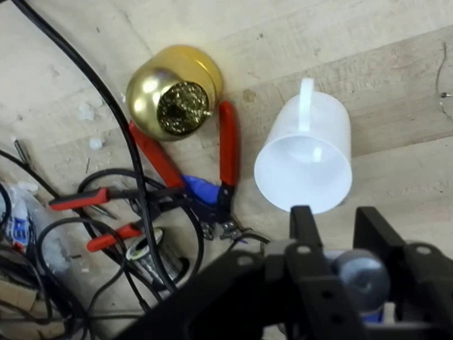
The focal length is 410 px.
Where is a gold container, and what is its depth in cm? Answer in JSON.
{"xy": [174, 91], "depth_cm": 30.9}
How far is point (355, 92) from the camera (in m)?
0.347
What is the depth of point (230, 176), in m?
0.407
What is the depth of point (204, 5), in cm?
32.3
